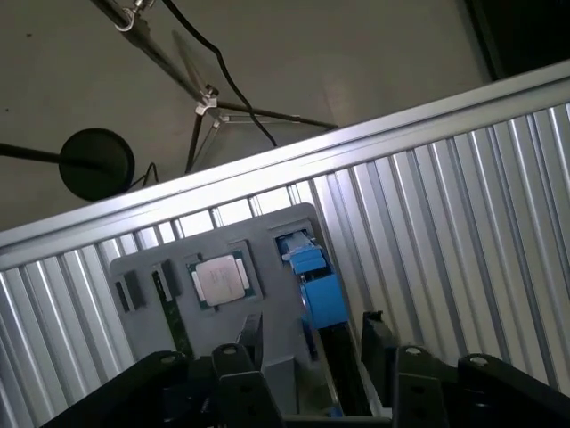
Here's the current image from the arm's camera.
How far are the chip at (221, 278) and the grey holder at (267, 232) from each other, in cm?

6.1 cm

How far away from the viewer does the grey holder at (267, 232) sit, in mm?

339 mm

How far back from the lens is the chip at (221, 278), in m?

0.329 m

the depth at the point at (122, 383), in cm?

9.8 cm

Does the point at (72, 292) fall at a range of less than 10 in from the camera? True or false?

false

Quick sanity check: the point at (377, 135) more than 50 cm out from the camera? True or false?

false

